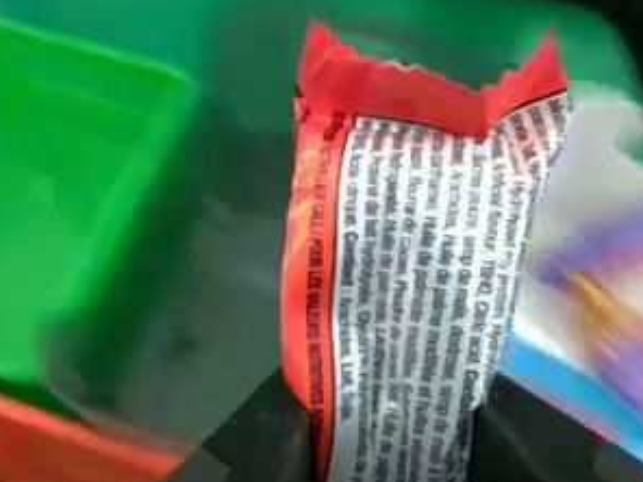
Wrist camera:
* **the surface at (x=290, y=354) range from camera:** 8.8 centimeters
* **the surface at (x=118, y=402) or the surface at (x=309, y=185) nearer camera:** the surface at (x=309, y=185)
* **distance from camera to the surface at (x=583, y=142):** 30.6 centimeters
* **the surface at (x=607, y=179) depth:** 31.7 centimeters
